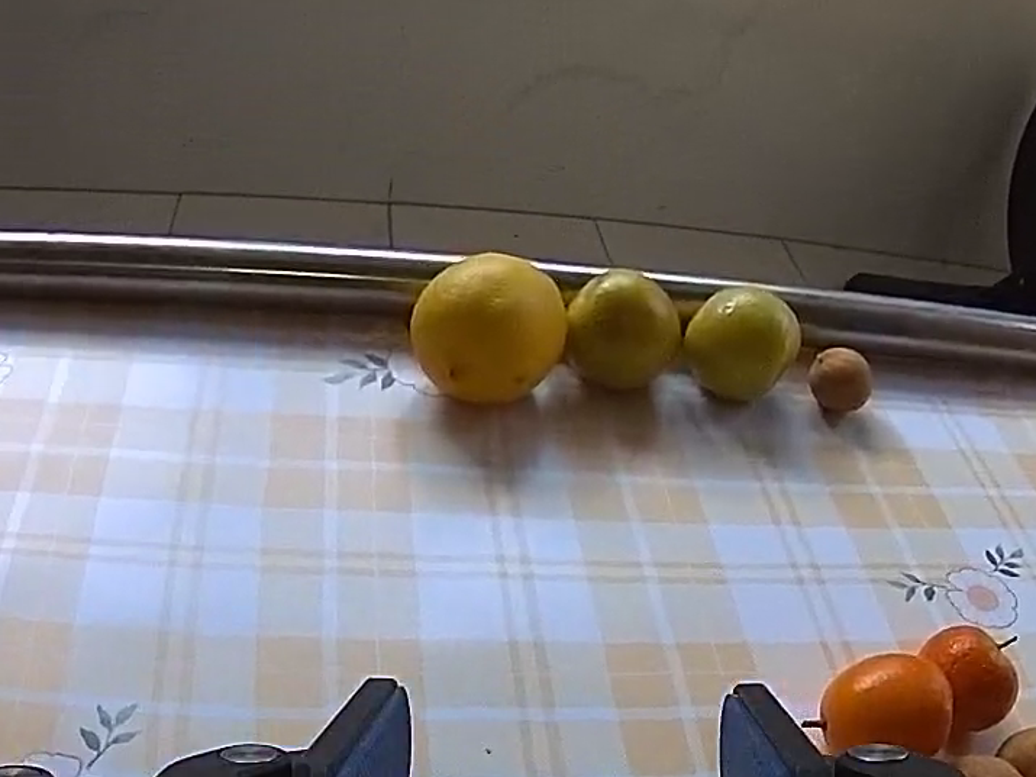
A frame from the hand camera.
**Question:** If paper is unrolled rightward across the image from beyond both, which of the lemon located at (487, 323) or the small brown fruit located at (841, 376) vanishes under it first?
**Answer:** the lemon

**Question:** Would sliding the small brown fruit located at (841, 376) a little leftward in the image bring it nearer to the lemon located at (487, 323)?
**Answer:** yes

